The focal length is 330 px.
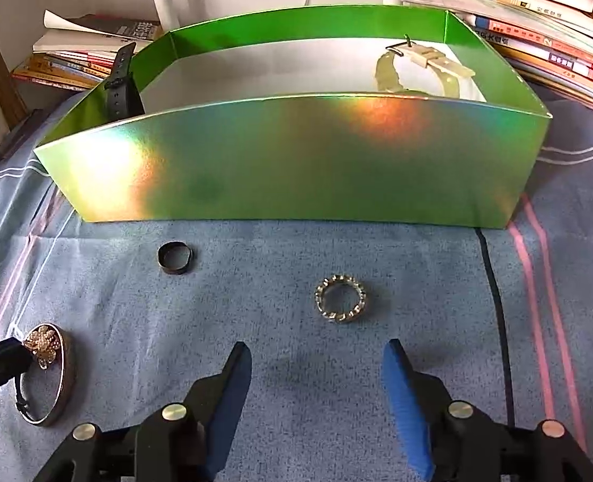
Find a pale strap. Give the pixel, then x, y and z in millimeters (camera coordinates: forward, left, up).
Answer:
(408, 70), at (200, -77, 124)

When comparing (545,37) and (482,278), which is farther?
(545,37)

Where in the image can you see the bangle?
(68,373)

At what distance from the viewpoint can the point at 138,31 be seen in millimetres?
411

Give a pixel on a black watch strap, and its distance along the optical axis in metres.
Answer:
[122,80], 0.192 metres

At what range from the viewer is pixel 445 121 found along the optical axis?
0.11m

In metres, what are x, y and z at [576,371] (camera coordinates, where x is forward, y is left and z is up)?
(0.096, -0.125, -0.056)

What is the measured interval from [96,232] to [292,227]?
141 mm

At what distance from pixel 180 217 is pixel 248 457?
13.5 cm

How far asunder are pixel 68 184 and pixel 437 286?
0.22 metres

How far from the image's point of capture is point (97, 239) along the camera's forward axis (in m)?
0.19

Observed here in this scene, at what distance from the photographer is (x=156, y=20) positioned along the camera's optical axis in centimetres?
46.1

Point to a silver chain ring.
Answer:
(341, 299)

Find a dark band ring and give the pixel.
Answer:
(176, 259)

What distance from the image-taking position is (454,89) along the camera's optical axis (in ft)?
0.56

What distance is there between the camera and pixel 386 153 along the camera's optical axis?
0.13m

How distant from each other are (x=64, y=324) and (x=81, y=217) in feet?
0.27

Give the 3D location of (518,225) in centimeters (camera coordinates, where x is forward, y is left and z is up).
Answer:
(14.5, -11.8, 1.0)

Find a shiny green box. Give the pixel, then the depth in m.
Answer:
[298, 176], 0.147 m

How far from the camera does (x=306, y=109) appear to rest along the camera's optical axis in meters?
0.12

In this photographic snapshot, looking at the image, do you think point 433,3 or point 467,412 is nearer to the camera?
point 467,412

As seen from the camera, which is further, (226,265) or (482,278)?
(226,265)

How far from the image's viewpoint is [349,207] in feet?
0.52
